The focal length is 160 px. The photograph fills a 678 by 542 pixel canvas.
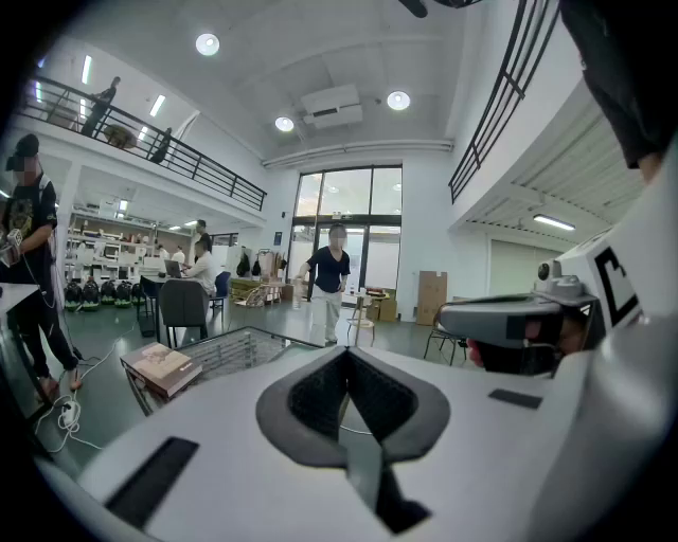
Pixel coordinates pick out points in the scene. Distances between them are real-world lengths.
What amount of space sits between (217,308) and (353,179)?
4883 mm

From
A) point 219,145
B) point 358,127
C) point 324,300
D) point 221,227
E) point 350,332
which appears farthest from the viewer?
point 221,227

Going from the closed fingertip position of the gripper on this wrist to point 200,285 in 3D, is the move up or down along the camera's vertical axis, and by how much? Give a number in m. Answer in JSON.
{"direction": "down", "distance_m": 0.069}

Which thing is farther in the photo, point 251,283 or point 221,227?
point 221,227

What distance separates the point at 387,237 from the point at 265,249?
370.4cm

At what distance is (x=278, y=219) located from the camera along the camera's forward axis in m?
4.817

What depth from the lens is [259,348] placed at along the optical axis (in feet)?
1.929

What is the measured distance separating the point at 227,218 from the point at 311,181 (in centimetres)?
294.5

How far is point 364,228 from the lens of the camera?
4.391 m

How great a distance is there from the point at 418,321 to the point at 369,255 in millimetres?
2121

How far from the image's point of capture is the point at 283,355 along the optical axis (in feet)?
1.859

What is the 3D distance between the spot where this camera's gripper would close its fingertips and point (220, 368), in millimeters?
570

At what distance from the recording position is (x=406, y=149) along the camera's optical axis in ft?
12.597

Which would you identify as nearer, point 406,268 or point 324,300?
point 324,300

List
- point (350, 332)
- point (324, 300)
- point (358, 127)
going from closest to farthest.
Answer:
1. point (324, 300)
2. point (350, 332)
3. point (358, 127)

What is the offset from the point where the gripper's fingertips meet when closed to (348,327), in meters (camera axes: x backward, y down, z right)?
(-2.812, 1.034, 0.121)

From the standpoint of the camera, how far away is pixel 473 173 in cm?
227.6

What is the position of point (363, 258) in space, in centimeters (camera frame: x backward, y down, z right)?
(-434.6, -31.4, 62.2)

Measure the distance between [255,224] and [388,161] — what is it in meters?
4.561

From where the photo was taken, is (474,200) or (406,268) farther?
(406,268)

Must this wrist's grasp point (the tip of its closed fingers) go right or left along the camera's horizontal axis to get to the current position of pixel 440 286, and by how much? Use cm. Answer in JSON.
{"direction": "right", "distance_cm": 232.6}

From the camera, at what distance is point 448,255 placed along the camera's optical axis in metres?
3.546

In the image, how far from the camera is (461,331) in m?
0.113

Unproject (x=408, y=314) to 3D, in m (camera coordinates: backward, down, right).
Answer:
(-3.707, 1.107, 1.657)

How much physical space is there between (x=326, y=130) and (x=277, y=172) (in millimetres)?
2273

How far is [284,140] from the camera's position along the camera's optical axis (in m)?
4.388

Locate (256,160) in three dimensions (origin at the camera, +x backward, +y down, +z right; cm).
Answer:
(-437.7, -368.8, -281.9)
